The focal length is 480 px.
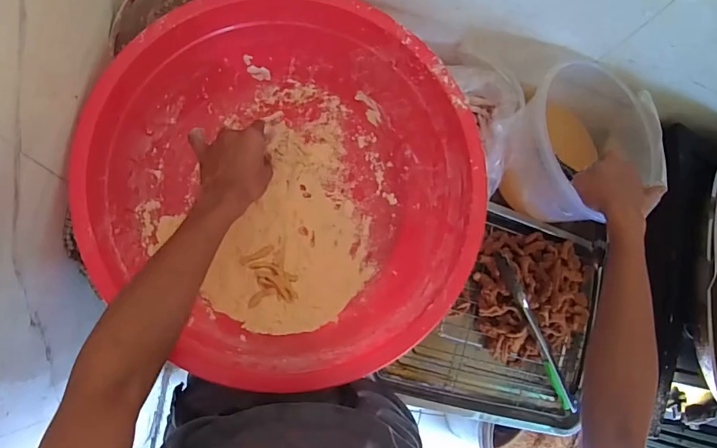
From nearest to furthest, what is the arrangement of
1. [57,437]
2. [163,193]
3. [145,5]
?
[57,437] < [145,5] < [163,193]

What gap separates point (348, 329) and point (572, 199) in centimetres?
30.6

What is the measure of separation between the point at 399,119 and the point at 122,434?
0.478m

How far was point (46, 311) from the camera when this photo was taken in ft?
1.428

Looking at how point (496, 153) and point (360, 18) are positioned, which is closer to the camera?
point (360, 18)

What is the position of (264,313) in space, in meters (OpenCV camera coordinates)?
(-0.112, 0.109, 0.561)

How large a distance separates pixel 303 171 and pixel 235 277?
0.540 ft

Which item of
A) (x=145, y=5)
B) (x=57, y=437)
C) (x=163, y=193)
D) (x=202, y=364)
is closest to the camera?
(x=57, y=437)

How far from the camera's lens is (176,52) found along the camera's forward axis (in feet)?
1.611

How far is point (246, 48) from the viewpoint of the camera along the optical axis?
56.3 centimetres

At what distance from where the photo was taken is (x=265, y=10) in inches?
19.94

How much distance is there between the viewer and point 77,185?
1.352ft

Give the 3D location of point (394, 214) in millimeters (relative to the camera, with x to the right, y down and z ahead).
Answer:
(48, -12, 625)

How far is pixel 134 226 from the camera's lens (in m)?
0.511

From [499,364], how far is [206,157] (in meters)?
0.491

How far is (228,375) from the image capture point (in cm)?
43.3

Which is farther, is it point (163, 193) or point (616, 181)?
point (163, 193)

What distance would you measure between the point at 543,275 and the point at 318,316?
1.031 feet

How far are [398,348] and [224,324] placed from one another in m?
0.211

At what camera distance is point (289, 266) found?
592 millimetres

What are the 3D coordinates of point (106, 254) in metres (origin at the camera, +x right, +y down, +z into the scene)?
(-0.252, 0.031, 0.428)

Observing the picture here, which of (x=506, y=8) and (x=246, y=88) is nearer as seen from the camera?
(x=506, y=8)

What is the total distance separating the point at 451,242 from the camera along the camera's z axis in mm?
514
